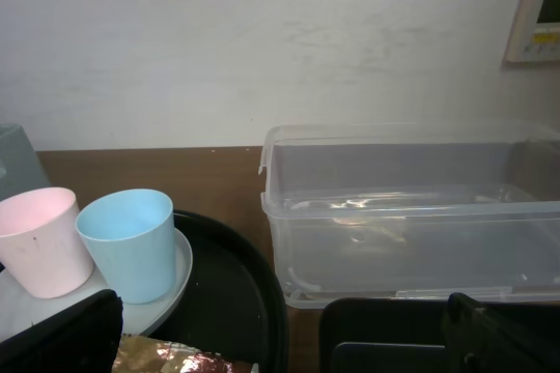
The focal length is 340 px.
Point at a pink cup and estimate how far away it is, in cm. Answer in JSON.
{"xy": [30, 253], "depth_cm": 27.4}
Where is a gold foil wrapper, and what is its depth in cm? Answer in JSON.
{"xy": [148, 355], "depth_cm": 23.9}
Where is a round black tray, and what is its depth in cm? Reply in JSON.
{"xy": [226, 320], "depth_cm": 29.4}
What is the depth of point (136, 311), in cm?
30.2
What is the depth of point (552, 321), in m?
0.249
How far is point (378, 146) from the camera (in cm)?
42.1
